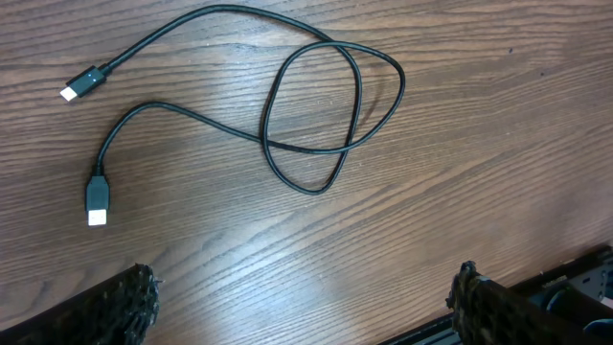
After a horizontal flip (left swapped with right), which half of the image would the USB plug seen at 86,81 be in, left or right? right
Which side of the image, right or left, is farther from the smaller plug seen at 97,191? right
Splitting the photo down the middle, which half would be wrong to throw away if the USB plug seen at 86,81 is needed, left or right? left
